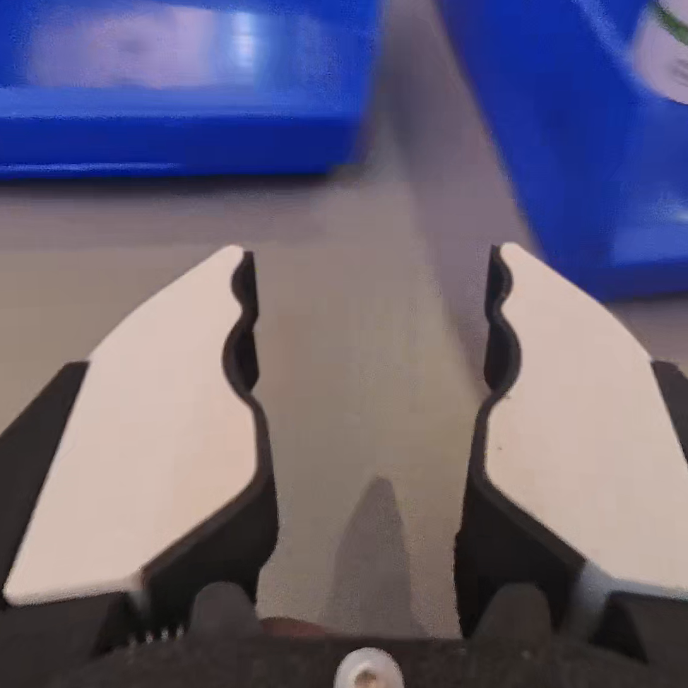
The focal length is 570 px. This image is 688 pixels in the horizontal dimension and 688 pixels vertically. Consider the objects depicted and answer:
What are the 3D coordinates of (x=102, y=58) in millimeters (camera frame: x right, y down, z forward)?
(-119, -144, 277)

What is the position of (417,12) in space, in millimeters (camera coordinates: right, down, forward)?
(44, -198, 314)

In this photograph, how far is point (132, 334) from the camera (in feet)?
0.33

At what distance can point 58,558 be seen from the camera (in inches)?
2.67

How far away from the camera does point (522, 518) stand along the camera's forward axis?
69mm

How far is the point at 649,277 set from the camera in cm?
19.2

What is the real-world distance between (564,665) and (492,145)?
10.07 inches

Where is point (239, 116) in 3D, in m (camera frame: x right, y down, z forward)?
(-0.037, -0.083, 0.197)

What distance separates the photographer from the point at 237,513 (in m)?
0.07

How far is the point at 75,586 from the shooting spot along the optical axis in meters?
0.07

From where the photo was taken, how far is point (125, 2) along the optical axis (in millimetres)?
297

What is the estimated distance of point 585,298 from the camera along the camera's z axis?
0.335 feet

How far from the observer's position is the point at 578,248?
0.643 feet
